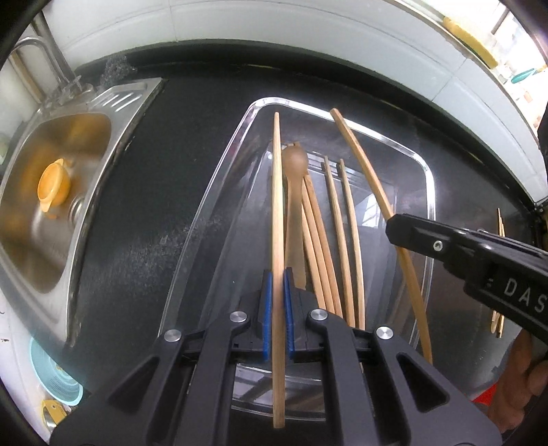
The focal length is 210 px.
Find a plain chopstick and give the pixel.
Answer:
(276, 192)

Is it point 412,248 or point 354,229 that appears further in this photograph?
point 354,229

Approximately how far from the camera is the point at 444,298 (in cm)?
19.4

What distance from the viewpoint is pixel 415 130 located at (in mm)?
264

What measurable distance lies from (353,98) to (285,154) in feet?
0.563

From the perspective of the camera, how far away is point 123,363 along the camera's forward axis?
142mm

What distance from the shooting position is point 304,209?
19.5 centimetres

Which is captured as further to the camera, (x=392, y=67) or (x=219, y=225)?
(x=392, y=67)

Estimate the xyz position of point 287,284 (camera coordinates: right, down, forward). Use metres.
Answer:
(0.007, 0.031, 0.105)

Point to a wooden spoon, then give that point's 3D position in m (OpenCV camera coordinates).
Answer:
(295, 171), at (0.020, -0.050, 0.201)

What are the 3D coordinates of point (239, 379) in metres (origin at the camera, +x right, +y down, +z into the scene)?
(-0.031, 0.143, 0.152)

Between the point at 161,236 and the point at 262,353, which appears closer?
the point at 262,353

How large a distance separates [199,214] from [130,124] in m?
0.195

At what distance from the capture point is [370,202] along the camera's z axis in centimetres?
21.3

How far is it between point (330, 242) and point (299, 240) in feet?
0.108

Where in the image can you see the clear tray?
(428, 192)

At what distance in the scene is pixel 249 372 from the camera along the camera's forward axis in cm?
15.6

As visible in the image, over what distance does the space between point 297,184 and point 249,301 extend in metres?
0.133

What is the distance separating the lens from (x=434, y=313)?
18.8 cm

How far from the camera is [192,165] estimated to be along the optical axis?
0.207 metres
